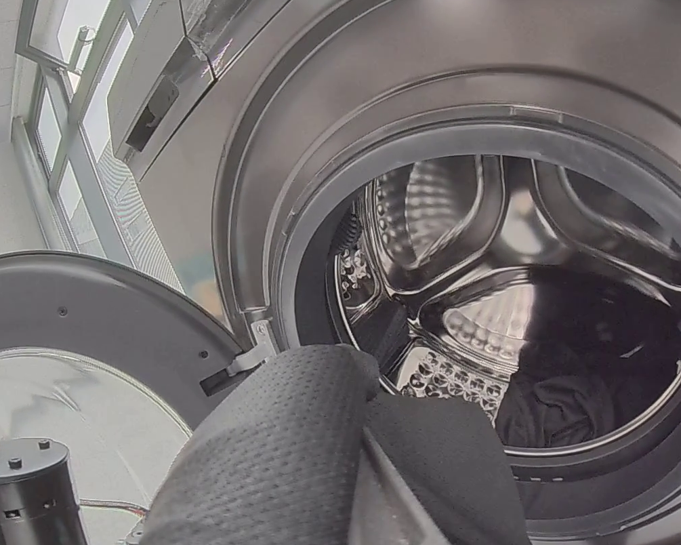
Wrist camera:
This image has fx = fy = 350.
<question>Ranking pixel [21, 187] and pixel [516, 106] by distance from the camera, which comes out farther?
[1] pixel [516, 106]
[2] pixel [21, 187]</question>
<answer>[2] pixel [21, 187]</answer>
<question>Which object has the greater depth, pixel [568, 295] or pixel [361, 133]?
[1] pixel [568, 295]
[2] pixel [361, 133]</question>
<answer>[1] pixel [568, 295]</answer>
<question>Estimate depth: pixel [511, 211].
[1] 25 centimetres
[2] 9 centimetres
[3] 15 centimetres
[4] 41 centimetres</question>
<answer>[4] 41 centimetres</answer>
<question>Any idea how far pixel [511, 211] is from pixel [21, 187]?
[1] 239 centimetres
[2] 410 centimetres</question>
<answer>[2] 410 centimetres</answer>
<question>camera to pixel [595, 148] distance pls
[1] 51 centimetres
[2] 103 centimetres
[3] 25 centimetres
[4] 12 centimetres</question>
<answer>[4] 12 centimetres</answer>
